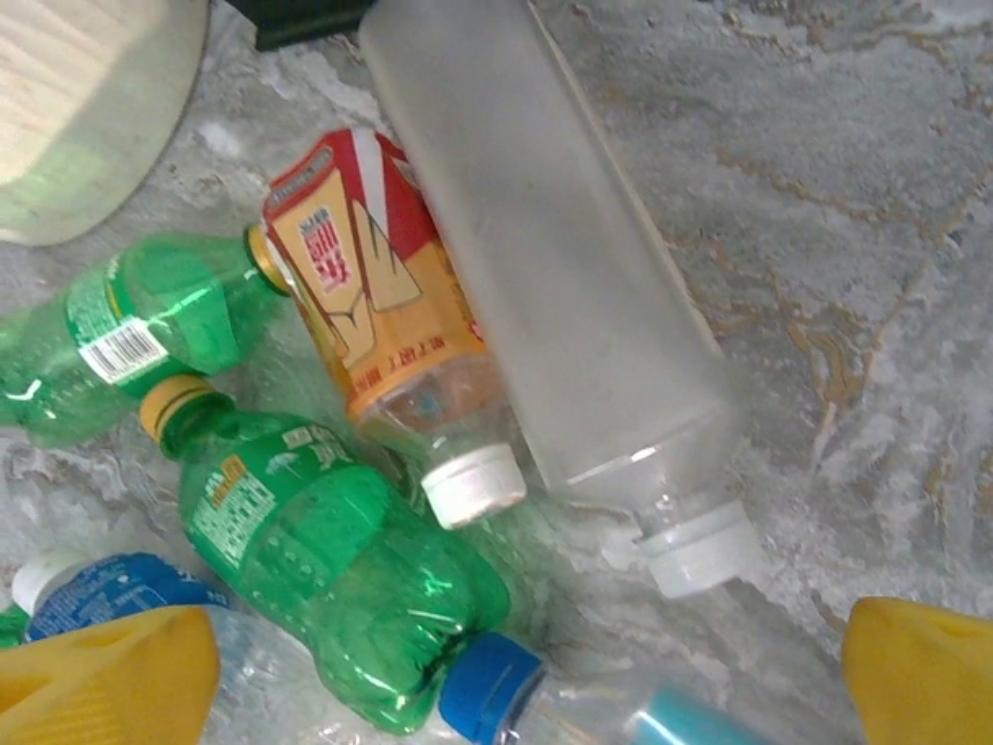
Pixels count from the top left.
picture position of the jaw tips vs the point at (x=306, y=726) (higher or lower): Higher
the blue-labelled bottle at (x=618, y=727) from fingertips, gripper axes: 2.9 cm to the right, 11.4 cm down, 7.0 cm forward
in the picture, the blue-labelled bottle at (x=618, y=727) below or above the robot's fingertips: Below
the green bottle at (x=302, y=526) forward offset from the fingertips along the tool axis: 9.1 cm
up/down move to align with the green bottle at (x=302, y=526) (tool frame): 5.0 cm down
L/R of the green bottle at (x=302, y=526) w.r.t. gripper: Left
